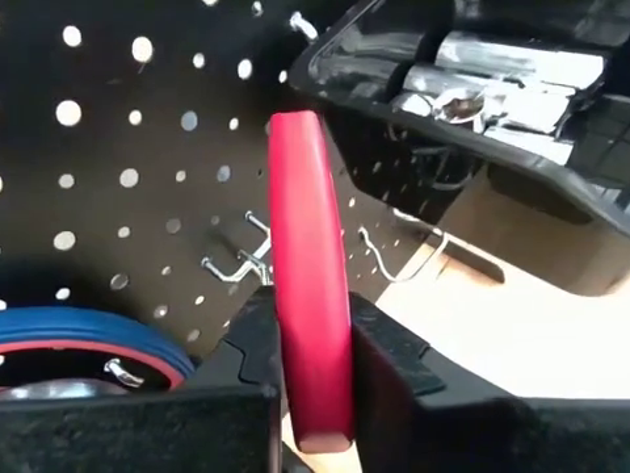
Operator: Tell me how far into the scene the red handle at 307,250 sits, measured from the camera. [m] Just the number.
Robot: 0.081
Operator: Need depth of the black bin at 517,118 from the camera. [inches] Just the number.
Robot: 6.2
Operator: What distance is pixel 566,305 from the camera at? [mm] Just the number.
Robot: 304
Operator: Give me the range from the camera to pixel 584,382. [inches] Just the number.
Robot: 10.9
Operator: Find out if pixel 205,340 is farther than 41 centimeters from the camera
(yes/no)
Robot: no
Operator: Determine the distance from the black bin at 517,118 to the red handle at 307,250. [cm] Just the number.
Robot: 11.5
